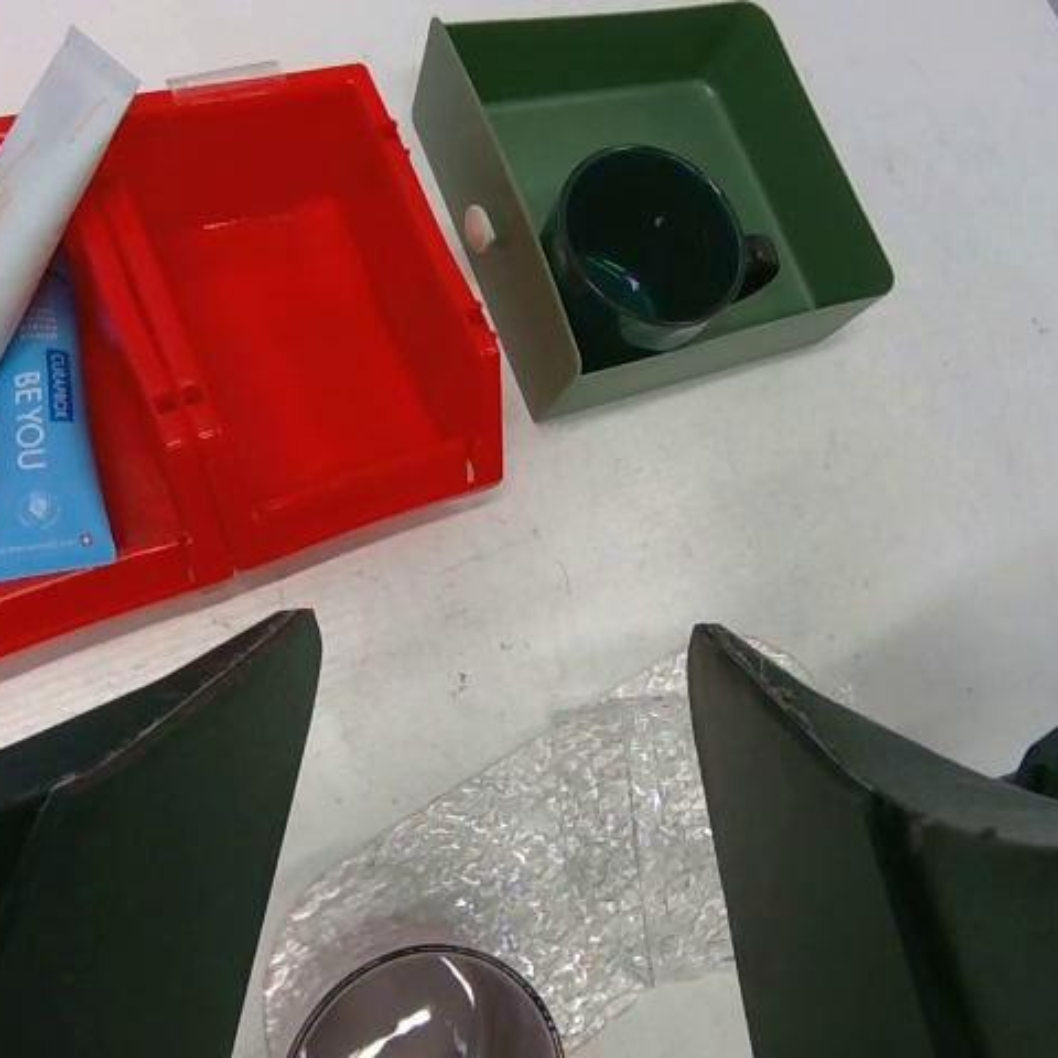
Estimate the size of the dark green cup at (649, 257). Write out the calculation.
Physical size: about 9.1 cm
Endpoints: (612, 149), (680, 344)
Size in the image = sqrt((680 - 612)^2 + (344 - 149)^2) = 207 px
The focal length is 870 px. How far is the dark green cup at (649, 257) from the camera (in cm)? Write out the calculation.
Distance from the camera = focal length * physical size / size in the image = 870 * 9.1 / 207 = 38.2 cm
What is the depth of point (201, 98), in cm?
33.4
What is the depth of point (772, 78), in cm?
47.2
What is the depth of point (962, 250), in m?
0.549
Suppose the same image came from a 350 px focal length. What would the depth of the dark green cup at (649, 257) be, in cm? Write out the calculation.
Distance from the camera = focal length * physical size / size in the image = 350 * 9.1 / 207 = 15.4 cm
